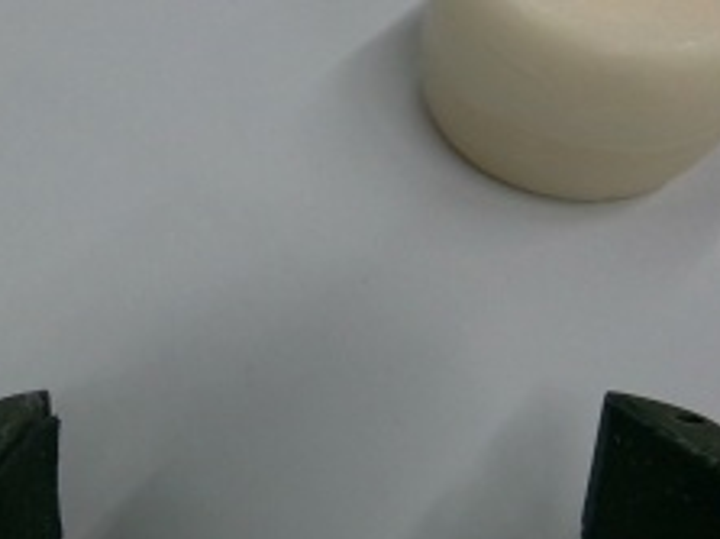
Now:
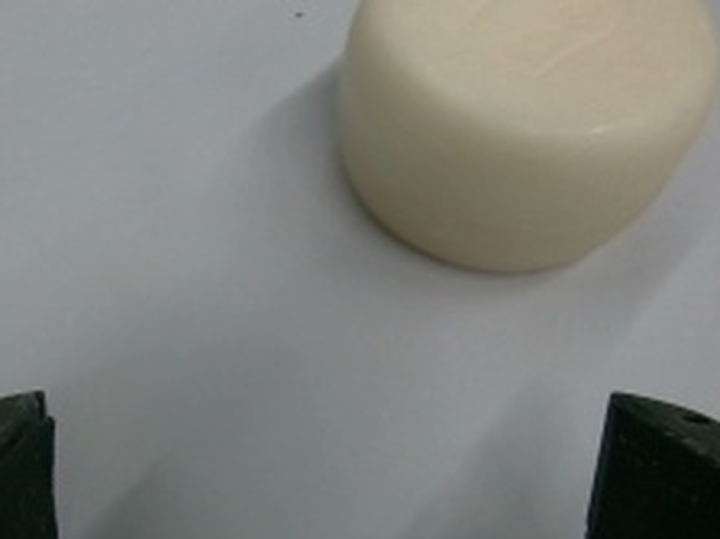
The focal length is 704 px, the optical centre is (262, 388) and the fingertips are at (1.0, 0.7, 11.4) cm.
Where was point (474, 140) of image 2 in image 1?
[563, 56]
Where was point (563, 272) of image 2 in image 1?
[638, 205]
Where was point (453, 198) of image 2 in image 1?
[538, 117]
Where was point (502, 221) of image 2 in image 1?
[584, 141]
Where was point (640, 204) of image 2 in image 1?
out of view
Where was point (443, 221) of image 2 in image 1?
[524, 144]
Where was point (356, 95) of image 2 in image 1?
[442, 21]
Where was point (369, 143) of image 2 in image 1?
[454, 69]
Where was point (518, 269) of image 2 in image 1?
[595, 196]
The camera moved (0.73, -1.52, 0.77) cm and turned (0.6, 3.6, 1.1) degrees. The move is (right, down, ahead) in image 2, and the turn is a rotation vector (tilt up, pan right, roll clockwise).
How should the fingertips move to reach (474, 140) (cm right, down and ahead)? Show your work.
Same point in image 1: (563, 56)
Lens distortion: small
Corrected for the turn = (563, 56) rotated by (-0.6, -3.6, -1.1) degrees = (505, 68)
Parallax in y = 68 - 140 = -72 px
Pixels from centre = 68 - 388 = -320 px
Depth = (focal length * move down - pixels from centre * move ahead) / parallax = (704 * (-1.52) - (-320) * 0.77) / (-72) = (-1070.08 - (-246.4)) / (-72) = -823.68 / (-72) = 11.4 cm
Right of the camera = (x - centre x) * depth / focal length = (474 - 262) * 11.4 / 704 = 3.4 cm
Down from the camera = (y - centre y) * depth / focal length = (140 - 388) * 11.4 / 704 = -4.0 cm
Offset = (right, down, depth) - fingertips = (3.4, -4.0, 11.4) - (1.0, 0.7, 11.4) = (2.4, -4.7, 0.0) cm
Is that point where the fingertips would close? no
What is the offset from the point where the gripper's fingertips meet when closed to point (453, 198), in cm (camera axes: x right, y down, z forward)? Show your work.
Same point in image 1: (538, 117)
Lens distortion: small
Corrected for the turn = (538, 117) rotated by (-0.6, -3.6, -1.1) degrees = (482, 127)
Parallax in y = 127 - 198 = -71 px
Pixels from centre = 127 - 388 = -261 px
Depth = (focal length * move down - pixels from centre * move ahead) / parallax = (704 * (-1.52) - (-261) * 0.77) / (-71) = (-1070.08 - (-200.97)) / (-71) = -869.11 / (-71) = 12.2 cm
Right of the camera = (x - centre x) * depth / focal length = (453 - 262) * 12.2 / 704 = 3.3 cm
Down from the camera = (y - centre y) * depth / focal length = (198 - 388) * 12.2 / 704 = -3.3 cm
Offset = (right, down, depth) - fingertips = (3.3, -3.3, 12.2) - (1.0, 0.7, 11.4) = (2.3, -4.0, 0.8) cm
Is that point where the fingertips would close? no
